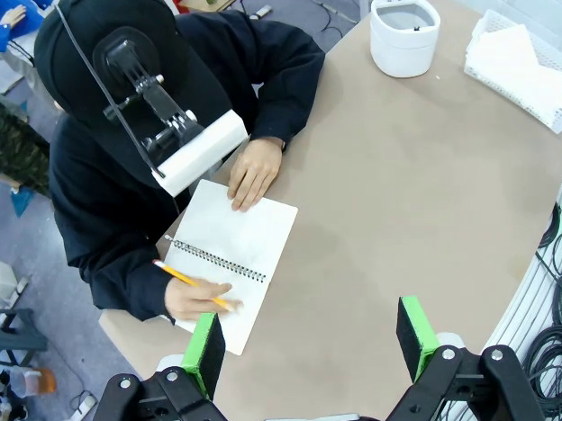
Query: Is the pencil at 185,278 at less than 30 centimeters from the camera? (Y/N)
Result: N.
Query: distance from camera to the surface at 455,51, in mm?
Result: ~630 millimeters.
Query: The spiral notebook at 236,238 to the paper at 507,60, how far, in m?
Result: ~0.738 meters.
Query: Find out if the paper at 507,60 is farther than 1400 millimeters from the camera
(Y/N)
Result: N.
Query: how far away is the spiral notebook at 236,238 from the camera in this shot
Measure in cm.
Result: ~58.3 centimeters.
